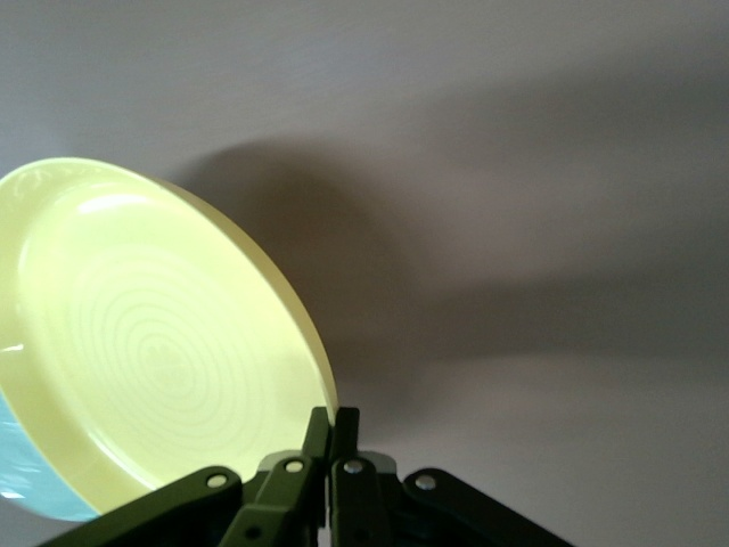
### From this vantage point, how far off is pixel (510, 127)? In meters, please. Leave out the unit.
0.179

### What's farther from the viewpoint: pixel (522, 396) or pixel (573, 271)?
pixel (522, 396)

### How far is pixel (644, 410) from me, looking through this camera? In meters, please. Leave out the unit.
0.216

